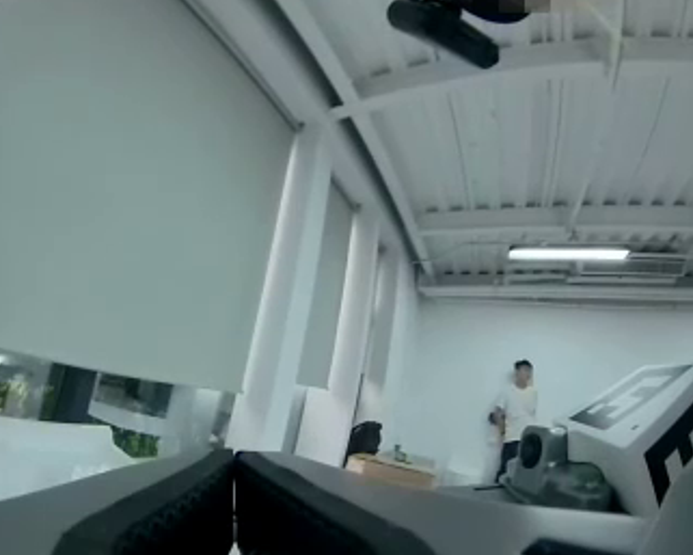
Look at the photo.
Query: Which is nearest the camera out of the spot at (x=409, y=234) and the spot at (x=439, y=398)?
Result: the spot at (x=409, y=234)
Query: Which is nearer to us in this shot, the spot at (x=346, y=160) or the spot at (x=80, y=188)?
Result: the spot at (x=80, y=188)
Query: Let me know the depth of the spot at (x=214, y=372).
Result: 1.28m
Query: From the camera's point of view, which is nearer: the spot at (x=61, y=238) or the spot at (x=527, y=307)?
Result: the spot at (x=61, y=238)
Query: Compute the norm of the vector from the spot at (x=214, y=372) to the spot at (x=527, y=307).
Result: 4.23m
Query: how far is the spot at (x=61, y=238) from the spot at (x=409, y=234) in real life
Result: 3.16m
